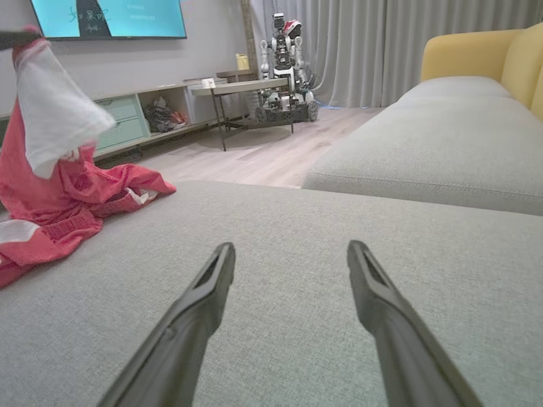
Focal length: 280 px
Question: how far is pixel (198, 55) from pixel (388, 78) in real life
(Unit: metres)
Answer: 2.119

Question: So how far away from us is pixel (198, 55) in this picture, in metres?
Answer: 2.800

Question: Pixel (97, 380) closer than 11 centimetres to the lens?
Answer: no

